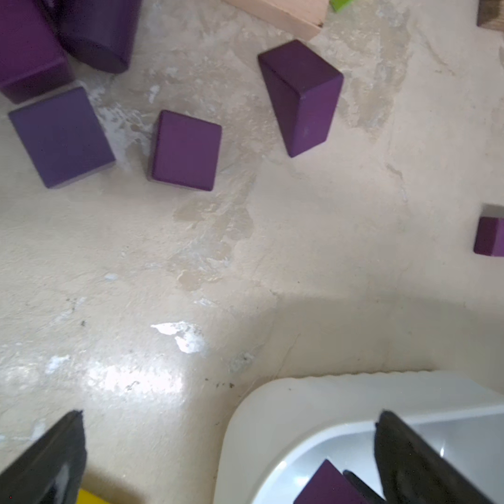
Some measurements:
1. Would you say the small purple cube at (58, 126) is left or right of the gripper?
left
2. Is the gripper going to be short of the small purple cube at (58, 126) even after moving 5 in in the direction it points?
nope
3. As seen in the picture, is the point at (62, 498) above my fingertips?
nope
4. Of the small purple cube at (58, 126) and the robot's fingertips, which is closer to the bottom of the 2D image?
the robot's fingertips
